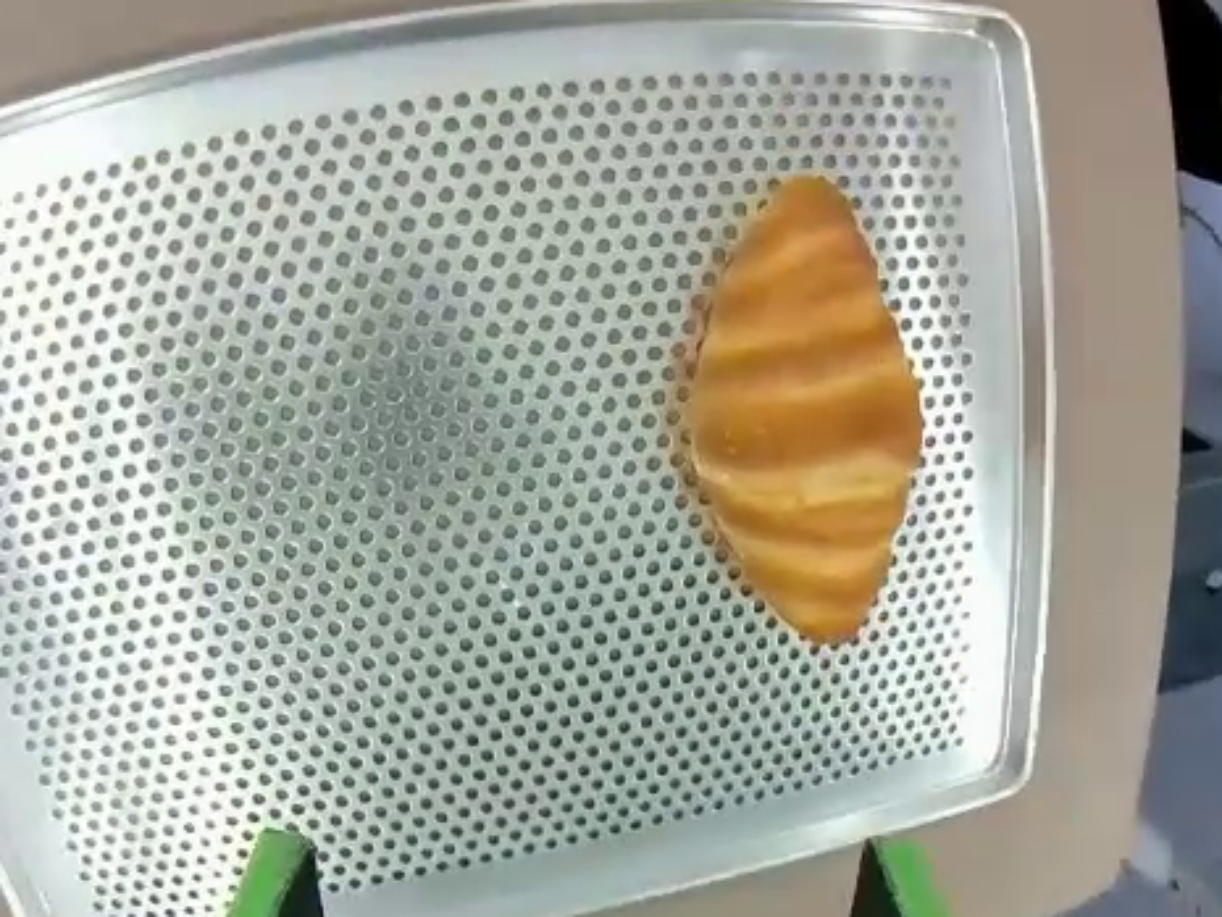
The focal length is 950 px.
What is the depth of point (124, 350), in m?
0.26
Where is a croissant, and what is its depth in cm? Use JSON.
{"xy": [802, 408], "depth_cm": 26.0}
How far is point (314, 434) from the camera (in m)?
0.28
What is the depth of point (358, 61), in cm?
24.3
